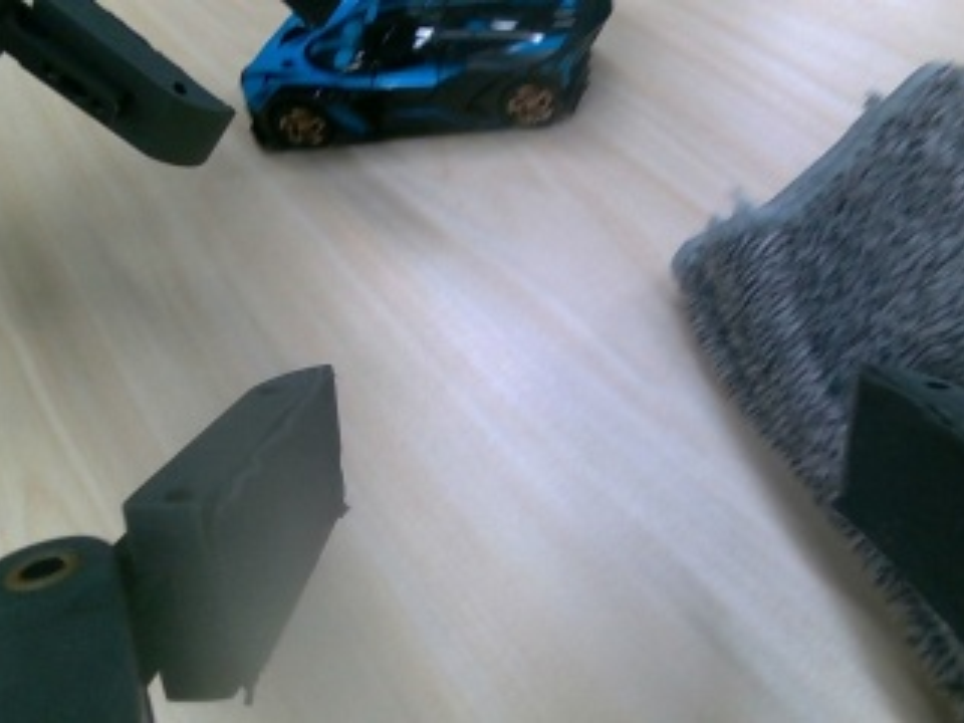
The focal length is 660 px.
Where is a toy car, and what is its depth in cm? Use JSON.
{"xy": [375, 67], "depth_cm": 24.2}
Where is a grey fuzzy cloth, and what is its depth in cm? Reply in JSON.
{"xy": [956, 257], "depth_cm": 14.7}
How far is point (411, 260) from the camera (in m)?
0.22
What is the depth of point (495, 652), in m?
0.16
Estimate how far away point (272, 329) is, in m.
0.22
